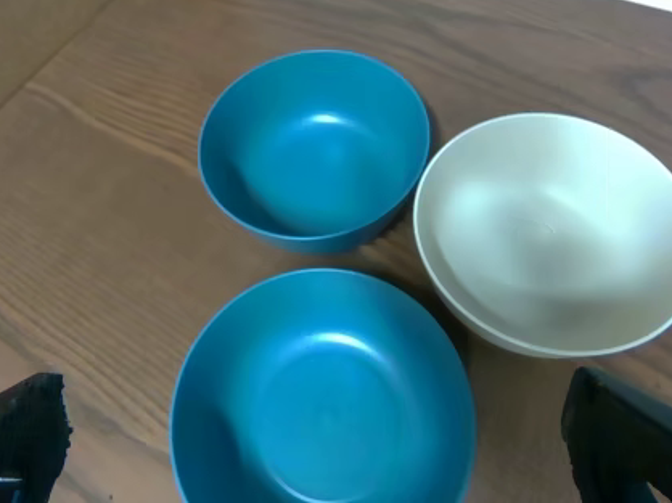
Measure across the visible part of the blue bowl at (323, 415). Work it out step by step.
Actual span ~ 16.7 cm
Opposite edges: (177, 385), (467, 385)
Span in pixels = 467 - 177 = 290 px
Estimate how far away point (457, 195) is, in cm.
38.7
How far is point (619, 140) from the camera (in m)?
0.342
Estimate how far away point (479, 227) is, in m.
0.395
